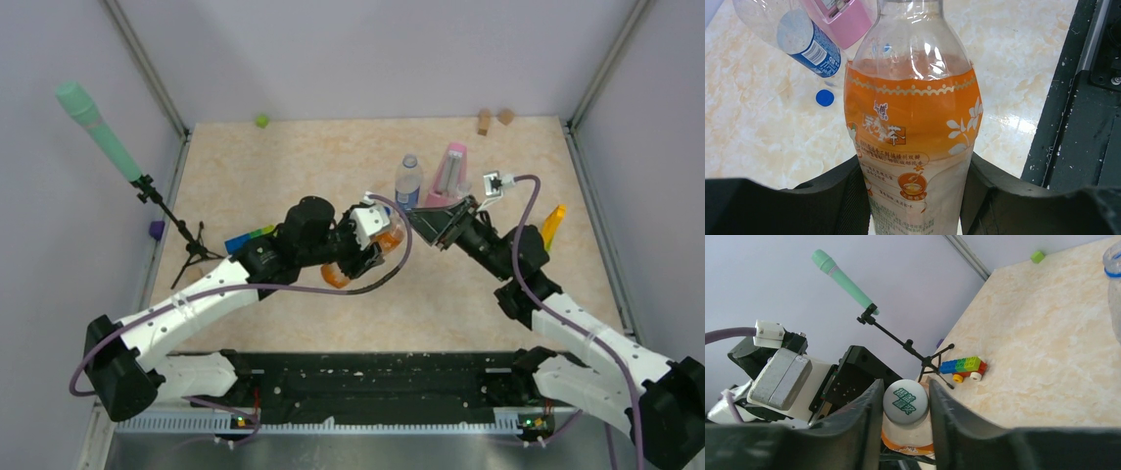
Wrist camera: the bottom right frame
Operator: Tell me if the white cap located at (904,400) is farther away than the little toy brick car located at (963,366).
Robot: No
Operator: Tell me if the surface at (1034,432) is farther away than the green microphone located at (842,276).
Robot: No
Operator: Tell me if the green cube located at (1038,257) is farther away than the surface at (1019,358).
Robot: Yes
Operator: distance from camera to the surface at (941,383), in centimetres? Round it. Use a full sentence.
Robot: The camera sees the surface at (941,383) at a depth of 66 centimetres.
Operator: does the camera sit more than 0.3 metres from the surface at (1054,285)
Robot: Yes
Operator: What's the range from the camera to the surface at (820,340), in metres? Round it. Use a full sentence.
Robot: From the viewpoint of this photo, the surface at (820,340) is 0.73 metres away.
